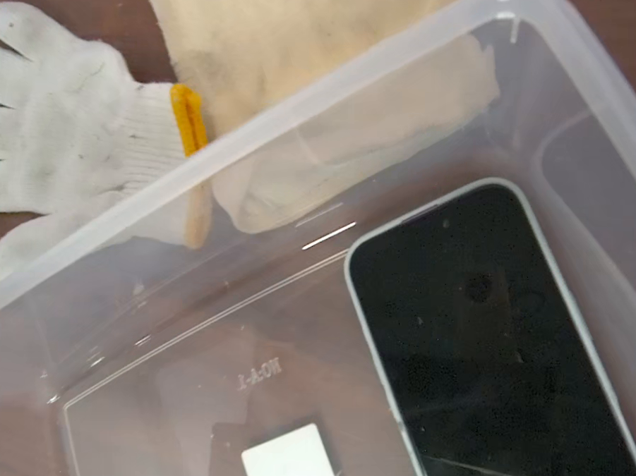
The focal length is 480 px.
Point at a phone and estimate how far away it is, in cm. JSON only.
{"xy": [505, 405], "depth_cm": 17.7}
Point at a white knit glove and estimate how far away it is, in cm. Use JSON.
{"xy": [82, 132], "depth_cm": 25.8}
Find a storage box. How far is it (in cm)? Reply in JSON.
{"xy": [82, 403], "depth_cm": 24.8}
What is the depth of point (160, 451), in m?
0.228
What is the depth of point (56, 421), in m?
0.254
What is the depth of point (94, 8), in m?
0.271
